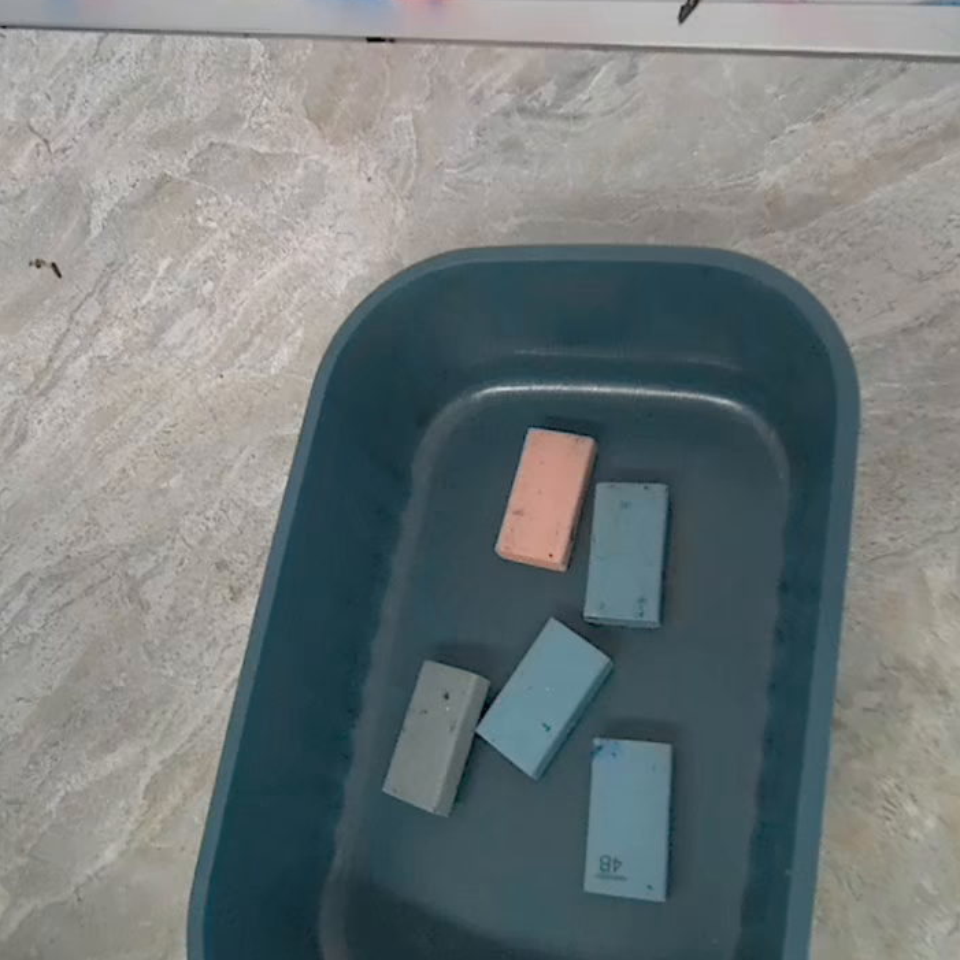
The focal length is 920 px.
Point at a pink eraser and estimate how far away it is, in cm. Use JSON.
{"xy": [555, 466], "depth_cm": 32.3}
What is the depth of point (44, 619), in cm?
38.9
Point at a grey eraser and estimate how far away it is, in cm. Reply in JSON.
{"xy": [445, 705], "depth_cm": 30.8}
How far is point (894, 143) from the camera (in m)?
0.334
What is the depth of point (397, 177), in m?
0.397
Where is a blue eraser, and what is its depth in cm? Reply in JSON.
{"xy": [564, 664], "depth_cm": 30.2}
